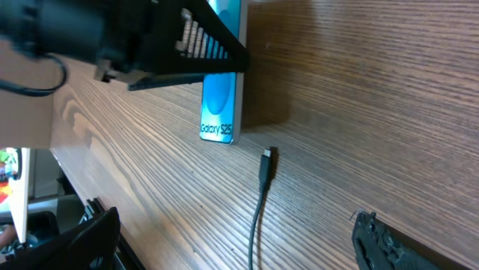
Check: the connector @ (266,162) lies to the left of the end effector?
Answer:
no
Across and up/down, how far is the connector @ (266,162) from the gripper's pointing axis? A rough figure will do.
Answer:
3 centimetres right / 4 centimetres down
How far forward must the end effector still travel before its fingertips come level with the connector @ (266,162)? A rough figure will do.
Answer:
12 centimetres
